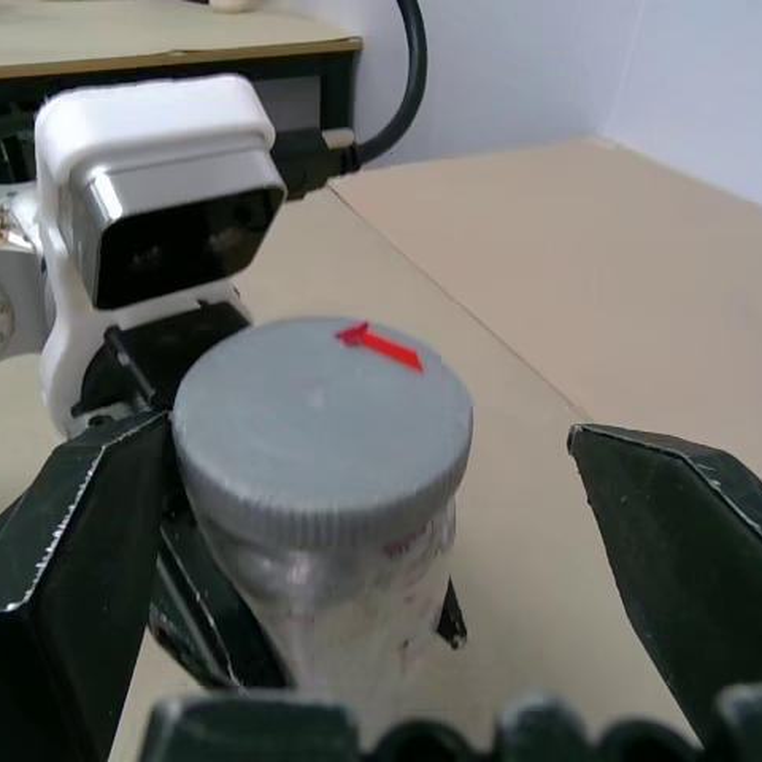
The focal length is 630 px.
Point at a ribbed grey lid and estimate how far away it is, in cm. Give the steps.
Location: (323, 419)
Opposite edges: (177, 445), (472, 418)
Span in the image = sqrt((472 - 177)**2 + (445 - 418)**2) = 296 px
Actual span ~ 4.6 cm
Depth = focal length * actual span / span in the image = 630 * 4.6 / 296 = 9.8 cm
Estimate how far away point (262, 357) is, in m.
0.110
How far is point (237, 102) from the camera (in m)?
0.127
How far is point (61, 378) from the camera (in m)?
0.175
